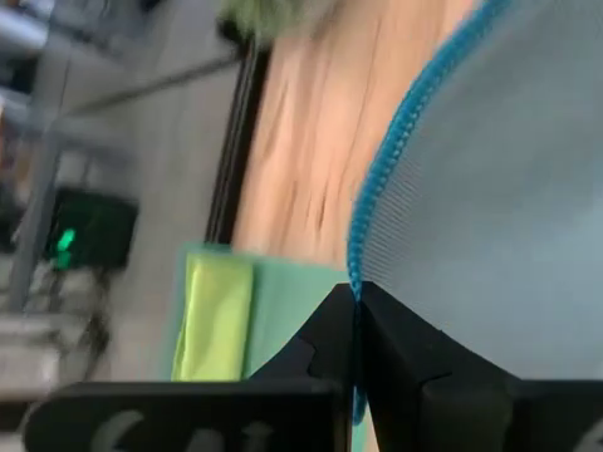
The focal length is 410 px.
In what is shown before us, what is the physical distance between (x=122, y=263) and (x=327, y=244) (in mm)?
2519

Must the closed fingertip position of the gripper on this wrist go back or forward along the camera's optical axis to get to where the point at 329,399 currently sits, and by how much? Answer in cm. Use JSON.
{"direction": "back", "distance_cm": 7.4}

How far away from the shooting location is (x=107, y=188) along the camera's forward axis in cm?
288.2

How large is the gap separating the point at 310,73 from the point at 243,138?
4.73 inches

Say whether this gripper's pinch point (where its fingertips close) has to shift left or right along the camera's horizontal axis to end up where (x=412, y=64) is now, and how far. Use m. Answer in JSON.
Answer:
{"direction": "right", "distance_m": 0.089}

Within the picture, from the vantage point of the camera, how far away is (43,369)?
2.99m

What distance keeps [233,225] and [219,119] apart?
68.57 inches

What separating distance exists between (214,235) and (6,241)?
2.62 metres

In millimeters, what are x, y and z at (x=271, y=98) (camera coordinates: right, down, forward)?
(-37, -161, 516)

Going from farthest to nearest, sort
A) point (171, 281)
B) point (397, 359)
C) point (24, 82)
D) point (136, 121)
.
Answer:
1. point (24, 82)
2. point (136, 121)
3. point (171, 281)
4. point (397, 359)

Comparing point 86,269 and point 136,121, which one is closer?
point 86,269

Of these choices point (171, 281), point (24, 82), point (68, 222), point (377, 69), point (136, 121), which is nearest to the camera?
point (377, 69)

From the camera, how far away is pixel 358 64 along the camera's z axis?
1.383ft

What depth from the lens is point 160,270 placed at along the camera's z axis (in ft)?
7.55

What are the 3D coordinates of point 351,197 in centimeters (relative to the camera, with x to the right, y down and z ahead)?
(4.9, -2.7, 39.6)

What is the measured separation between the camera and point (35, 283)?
2.67m

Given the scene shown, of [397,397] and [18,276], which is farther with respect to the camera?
[18,276]

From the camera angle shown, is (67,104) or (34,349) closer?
(34,349)

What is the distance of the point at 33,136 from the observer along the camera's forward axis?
8.564ft

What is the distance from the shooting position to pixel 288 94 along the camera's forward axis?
494 mm

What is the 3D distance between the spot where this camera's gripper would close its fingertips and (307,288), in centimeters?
30.9

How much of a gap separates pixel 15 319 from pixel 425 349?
3153mm

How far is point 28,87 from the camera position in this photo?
350.1 centimetres

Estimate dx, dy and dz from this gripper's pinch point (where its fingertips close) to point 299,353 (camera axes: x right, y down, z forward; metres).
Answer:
(-0.014, 0.001, -0.043)

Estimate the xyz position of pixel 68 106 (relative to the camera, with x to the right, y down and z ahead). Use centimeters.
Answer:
(-223.2, -115.0, 396.1)

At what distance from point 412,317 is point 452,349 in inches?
0.60

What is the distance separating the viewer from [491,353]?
0.15 meters
